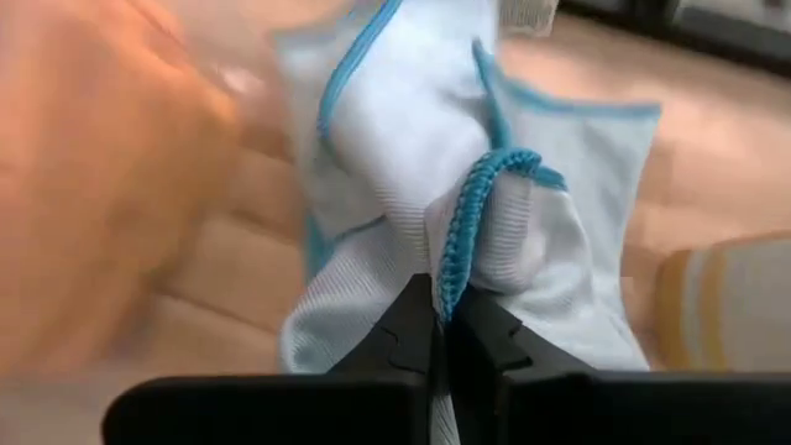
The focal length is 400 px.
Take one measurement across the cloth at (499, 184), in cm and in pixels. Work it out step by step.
Real span ≈ 16.9 cm
Opposite edges: (304, 186), (635, 183)
Span in pixels = √((635 − 304)² + (186 − 183)²) = 331 px
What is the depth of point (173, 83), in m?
0.16
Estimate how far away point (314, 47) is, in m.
0.20
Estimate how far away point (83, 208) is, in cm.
14.3
